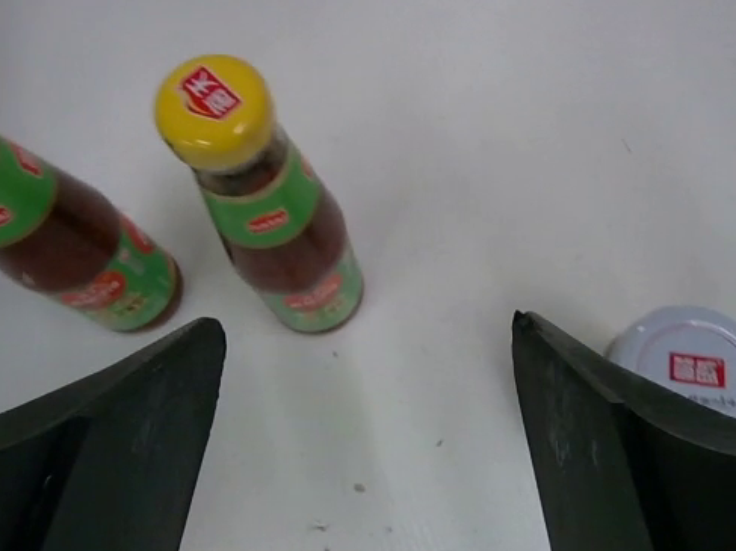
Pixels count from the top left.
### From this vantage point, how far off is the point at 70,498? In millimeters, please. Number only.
81

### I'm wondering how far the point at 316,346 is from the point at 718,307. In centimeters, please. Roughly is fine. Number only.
22

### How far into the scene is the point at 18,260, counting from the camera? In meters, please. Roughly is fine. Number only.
0.23

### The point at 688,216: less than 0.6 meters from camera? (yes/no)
yes

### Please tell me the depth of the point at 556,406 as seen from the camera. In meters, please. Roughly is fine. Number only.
0.11

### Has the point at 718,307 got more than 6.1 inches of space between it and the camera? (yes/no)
yes

